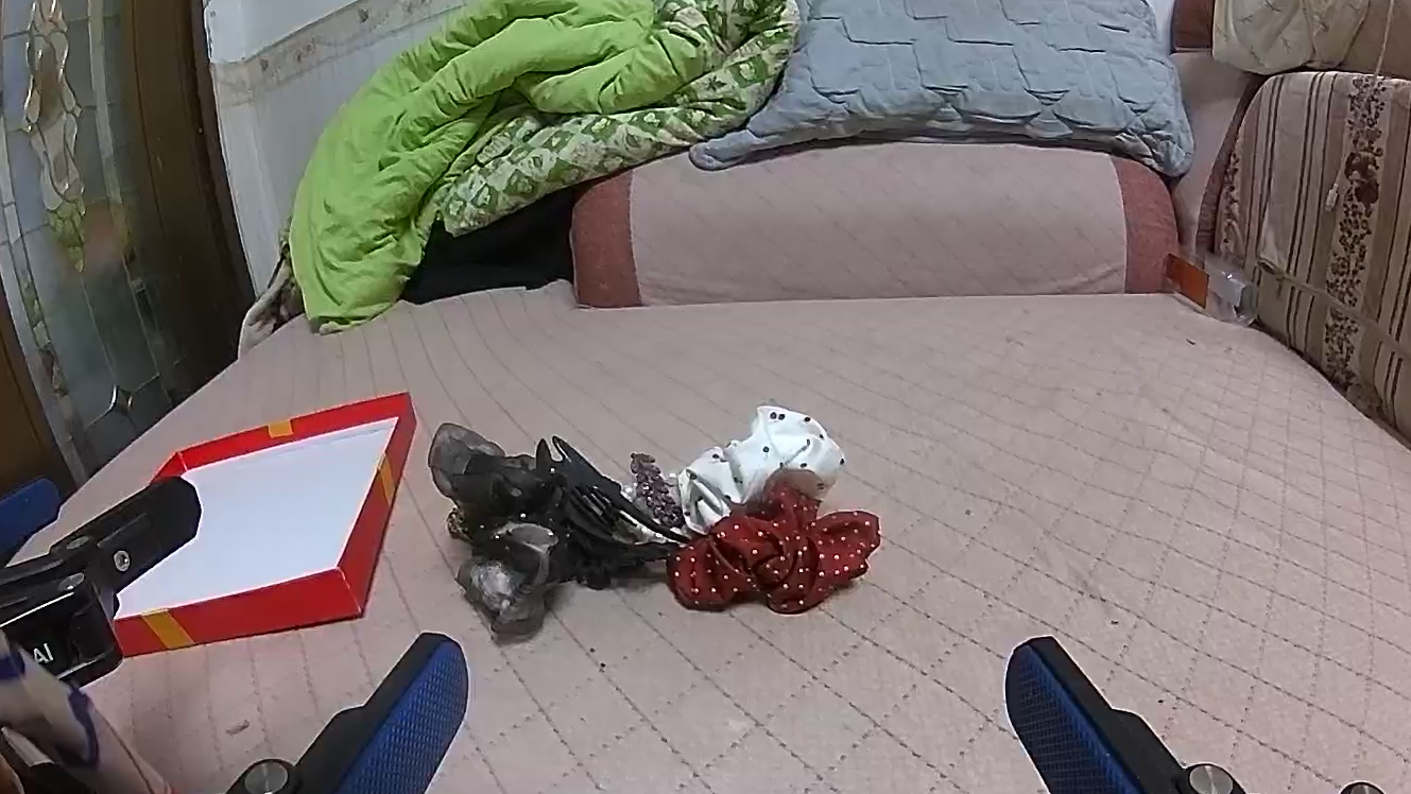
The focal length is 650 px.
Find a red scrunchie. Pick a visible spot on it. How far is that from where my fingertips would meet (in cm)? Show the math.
Where the fingertips would meet: pixel (742, 631), depth ≈ 12.9 cm
Red scrunchie: pixel (775, 550), depth ≈ 29.2 cm
Ahead = object depth − fingertip depth = 29.2 − 12.9 = 16.3 cm
Right of the fingertips ≈ 1.6 cm
Down from the fingertips ≈ 0.8 cm
Distance = √(ahead² + right² + down²) = √(16.3² + 1.6² + 0.8²) = 16.4 cm
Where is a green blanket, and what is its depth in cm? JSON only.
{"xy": [556, 80], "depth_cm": 75.9}
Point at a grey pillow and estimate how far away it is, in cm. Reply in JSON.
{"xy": [958, 37], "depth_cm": 67.9}
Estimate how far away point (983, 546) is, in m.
0.336
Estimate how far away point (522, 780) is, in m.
0.226
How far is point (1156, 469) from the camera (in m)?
0.376
